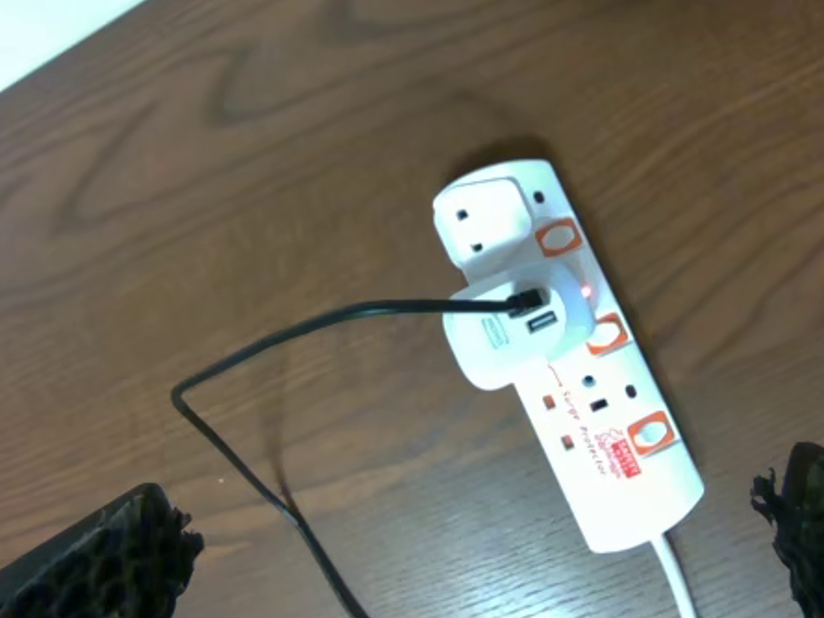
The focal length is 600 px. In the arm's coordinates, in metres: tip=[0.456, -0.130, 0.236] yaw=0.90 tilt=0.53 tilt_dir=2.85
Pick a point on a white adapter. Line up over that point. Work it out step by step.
White adapter: pixel (569, 361)
Going straight down, the gripper lands at: (549, 387)
Offset right in the image: about 0.010 m
Offset up in the image: about 0.013 m
Image right, in the arm's axes = (cos(yaw), sin(yaw)) = (cos(0.90), sin(0.90)) = (0.622, 0.783)
Image up, in the arm's axes = (-sin(yaw), cos(yaw)) = (-0.783, 0.622)
Move = offset right * image right + offset up * image up = 0.010 * (0.622, 0.783) + 0.013 * (-0.783, 0.622) = (-0.004, 0.016) m
New position = tip + move = (0.456, -0.130) + (-0.004, 0.016) = (0.452, -0.114) m
Length of the move = sqrt((-0.004)^2 + 0.016^2) = 0.016 m
Lined up before moving (within 0.02 m)? 0.016 < 0.02, so yes
